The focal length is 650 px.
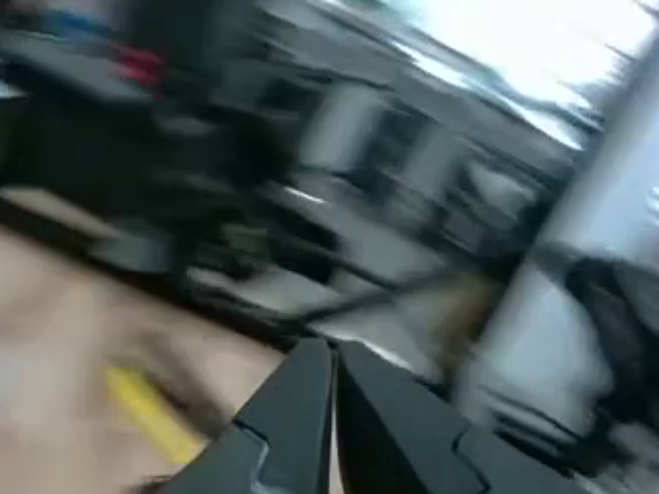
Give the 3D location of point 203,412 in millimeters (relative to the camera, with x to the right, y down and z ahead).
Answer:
(-99, 129, 500)

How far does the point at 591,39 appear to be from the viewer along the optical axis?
2563 millimetres

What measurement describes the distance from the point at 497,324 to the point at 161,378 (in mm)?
495

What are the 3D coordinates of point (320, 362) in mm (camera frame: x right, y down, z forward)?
(-2, 17, 95)

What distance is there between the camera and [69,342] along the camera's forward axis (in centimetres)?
48.8

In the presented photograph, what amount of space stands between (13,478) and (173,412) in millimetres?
151

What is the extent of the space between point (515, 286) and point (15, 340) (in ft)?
2.040

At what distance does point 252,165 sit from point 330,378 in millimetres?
504

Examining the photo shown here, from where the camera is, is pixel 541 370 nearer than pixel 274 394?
No

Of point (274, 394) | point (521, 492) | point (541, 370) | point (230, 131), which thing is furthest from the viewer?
point (541, 370)

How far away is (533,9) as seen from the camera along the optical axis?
2566 mm

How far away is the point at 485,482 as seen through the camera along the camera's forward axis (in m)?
0.062

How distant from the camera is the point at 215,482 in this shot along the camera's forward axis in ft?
0.197

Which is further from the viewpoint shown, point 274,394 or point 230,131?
point 230,131

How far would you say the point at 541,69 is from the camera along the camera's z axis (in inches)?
100.68

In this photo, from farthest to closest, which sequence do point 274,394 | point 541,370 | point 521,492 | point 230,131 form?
1. point 541,370
2. point 230,131
3. point 274,394
4. point 521,492

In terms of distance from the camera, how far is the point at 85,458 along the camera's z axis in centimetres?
38.3

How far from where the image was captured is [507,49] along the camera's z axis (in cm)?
256.3

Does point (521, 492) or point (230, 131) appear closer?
point (521, 492)

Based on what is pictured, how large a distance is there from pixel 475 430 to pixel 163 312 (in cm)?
57.5

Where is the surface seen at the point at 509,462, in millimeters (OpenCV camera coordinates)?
(18, 22, 67)

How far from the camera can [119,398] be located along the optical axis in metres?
0.458

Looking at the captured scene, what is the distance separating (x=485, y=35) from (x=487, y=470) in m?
2.683
